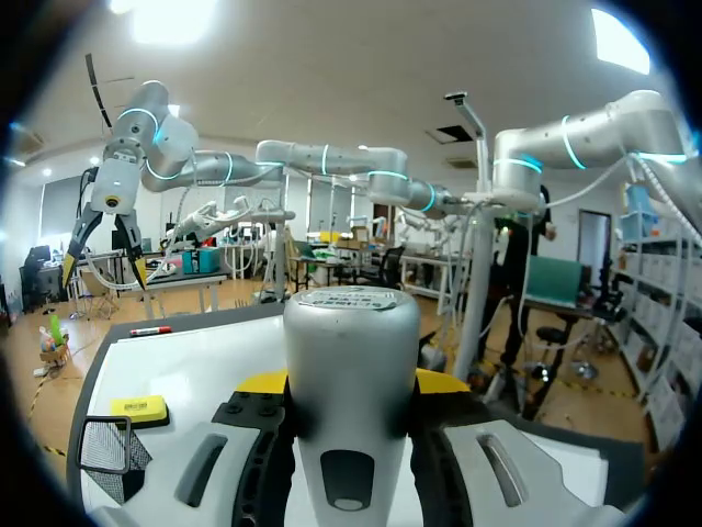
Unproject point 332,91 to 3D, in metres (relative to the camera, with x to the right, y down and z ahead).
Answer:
(-0.264, -1.994, 1.996)

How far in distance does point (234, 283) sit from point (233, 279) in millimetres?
439

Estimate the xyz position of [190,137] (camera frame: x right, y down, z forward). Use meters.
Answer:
(-0.329, -0.265, 0.313)

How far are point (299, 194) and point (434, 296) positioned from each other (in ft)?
11.60

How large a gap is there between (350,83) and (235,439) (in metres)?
2.69

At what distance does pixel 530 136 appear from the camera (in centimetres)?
33.7

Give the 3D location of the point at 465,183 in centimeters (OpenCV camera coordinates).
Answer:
(227.3, -183.8, 423.5)

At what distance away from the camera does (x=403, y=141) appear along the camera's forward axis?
3276 mm

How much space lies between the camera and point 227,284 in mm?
3816

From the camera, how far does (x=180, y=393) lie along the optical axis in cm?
27.9

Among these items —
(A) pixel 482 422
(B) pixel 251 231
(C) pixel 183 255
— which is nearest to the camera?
(A) pixel 482 422

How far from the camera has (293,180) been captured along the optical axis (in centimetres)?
475.9

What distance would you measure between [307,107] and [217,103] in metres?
1.17

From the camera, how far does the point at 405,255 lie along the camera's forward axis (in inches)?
136.95

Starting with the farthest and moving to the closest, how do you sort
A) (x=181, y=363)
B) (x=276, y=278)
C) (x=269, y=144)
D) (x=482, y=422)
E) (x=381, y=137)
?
(x=381, y=137) > (x=276, y=278) > (x=269, y=144) > (x=181, y=363) > (x=482, y=422)

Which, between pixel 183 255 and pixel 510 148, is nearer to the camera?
pixel 510 148

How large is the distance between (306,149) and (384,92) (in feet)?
6.91

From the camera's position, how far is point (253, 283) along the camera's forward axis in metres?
4.00

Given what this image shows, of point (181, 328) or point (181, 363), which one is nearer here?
point (181, 363)

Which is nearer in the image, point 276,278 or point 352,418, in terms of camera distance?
point 352,418

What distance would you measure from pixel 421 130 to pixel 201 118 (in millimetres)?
3141

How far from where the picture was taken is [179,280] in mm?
1135

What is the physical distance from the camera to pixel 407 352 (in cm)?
7.6
